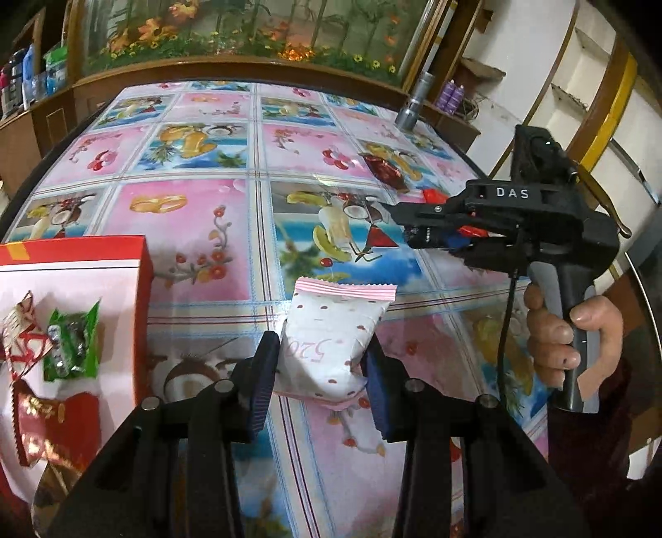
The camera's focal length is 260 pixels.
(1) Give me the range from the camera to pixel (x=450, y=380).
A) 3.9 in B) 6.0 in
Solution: B) 6.0 in
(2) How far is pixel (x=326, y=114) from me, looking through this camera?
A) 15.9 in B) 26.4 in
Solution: A) 15.9 in
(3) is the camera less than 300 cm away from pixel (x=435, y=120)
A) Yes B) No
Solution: A) Yes
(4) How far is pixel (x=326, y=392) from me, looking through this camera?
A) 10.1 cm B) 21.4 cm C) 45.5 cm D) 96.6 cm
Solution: A) 10.1 cm
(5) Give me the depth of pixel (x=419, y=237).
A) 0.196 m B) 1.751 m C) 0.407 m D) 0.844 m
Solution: A) 0.196 m
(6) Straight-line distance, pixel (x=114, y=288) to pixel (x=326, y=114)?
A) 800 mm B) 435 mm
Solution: B) 435 mm
